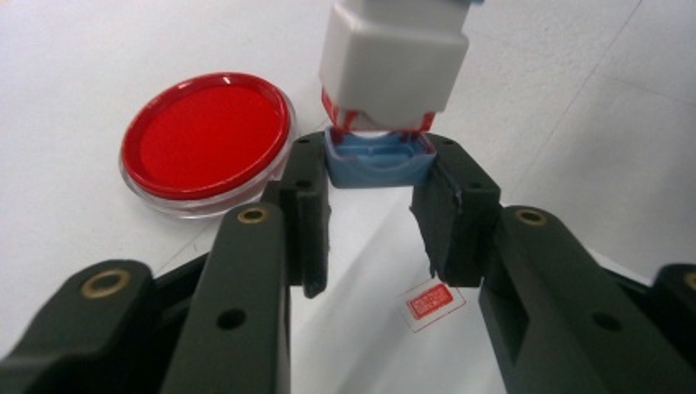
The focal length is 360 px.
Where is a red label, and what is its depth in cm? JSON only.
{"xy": [435, 297], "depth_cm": 12.5}
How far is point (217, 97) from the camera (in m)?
0.17
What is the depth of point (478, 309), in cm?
12.2
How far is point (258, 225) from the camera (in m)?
0.07
